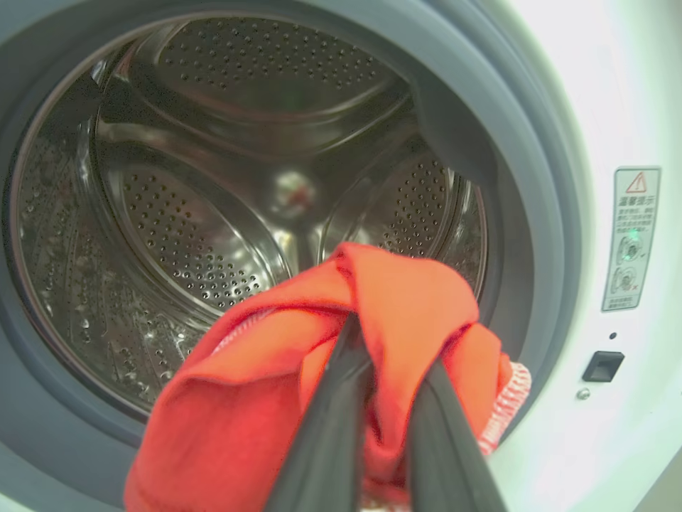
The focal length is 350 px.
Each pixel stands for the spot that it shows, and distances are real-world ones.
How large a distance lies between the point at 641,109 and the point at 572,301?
97 mm

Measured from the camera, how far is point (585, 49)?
0.120 metres

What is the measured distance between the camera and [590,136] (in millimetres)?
136

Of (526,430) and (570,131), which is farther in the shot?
(526,430)

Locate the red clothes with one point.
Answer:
[241, 405]

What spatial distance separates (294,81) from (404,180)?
183 mm

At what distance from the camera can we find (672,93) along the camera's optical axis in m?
0.127

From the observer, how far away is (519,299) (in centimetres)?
18.3

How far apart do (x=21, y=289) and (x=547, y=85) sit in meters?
0.292

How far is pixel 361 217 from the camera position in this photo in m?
0.485

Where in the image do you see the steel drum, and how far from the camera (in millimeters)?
[197, 185], 459 millimeters

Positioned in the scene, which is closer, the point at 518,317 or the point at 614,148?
the point at 614,148

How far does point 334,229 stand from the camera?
0.495 m

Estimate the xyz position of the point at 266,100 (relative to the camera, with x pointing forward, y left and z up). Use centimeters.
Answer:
(41.2, 8.7, 18.1)

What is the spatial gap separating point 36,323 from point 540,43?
0.304 m

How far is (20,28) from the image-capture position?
109 mm

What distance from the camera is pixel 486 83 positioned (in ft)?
0.401

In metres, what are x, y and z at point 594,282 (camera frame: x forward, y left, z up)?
(0.169, -0.134, -0.015)

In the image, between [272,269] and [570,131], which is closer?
[570,131]
